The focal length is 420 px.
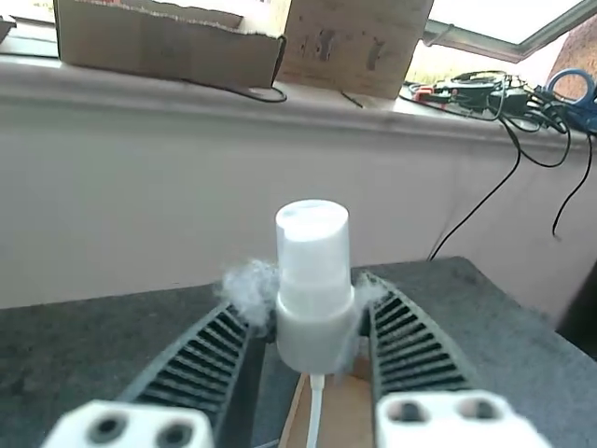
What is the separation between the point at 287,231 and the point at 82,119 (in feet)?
1.175

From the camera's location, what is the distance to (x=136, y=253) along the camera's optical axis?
487mm

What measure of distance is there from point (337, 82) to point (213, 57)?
0.205m

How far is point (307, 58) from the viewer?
1.677ft

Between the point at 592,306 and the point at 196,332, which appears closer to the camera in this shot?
the point at 196,332

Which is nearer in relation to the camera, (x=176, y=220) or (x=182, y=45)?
(x=182, y=45)

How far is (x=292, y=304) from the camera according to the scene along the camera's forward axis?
0.114m

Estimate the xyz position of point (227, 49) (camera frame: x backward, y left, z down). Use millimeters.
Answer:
(-386, 65, -158)

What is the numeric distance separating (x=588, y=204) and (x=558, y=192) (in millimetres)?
141

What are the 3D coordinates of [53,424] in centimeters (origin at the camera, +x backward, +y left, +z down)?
(-35.4, 20.6, 16.9)

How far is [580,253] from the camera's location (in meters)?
1.023

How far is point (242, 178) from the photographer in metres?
0.499

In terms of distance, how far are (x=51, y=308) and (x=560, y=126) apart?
0.745 metres

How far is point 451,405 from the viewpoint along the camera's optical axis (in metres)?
0.075

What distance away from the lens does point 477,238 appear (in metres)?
0.789

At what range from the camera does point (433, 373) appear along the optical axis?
8.8 cm

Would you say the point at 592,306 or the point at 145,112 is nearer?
the point at 145,112

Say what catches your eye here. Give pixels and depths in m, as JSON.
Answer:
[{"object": "sill", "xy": [187, 96], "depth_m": 0.396}, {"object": "pale wall", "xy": [141, 187], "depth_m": 0.449}]
